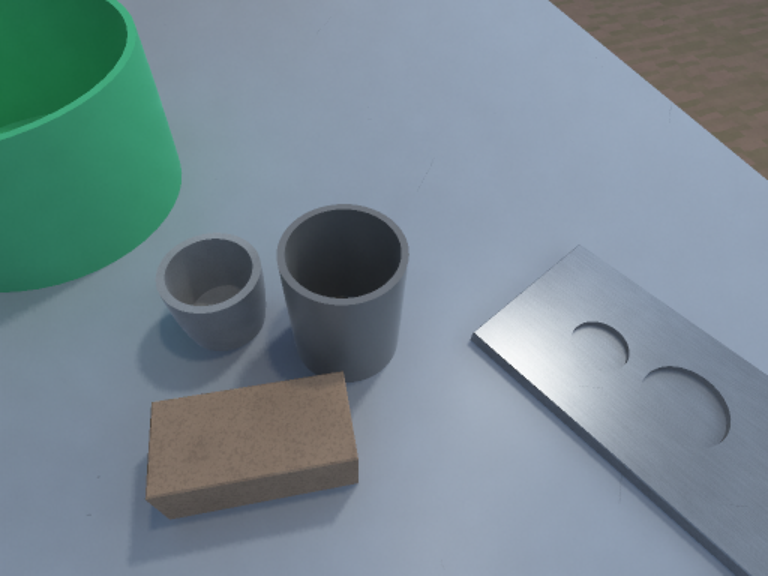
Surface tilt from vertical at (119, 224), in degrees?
Approx. 2 deg.
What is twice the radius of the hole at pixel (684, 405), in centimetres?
Approx. 4.4 cm.
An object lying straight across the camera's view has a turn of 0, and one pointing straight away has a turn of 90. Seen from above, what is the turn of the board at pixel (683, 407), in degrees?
Approx. 48 deg.
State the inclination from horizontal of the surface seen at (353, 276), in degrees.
Approx. 89 deg.
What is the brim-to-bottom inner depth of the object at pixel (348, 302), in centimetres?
Approx. 6.8 cm.
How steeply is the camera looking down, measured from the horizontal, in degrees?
Approx. 54 deg.
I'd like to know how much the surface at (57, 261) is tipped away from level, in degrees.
Approx. 88 deg.
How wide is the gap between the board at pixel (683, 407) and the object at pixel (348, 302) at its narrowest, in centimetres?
Approx. 4.0 cm.
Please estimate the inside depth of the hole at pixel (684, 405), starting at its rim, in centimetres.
Approx. 0.4 cm.
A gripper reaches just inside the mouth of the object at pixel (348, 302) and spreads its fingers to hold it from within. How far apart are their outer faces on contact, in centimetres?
Approx. 5.1 cm.
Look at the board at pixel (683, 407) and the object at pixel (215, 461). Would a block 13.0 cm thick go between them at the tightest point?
No.
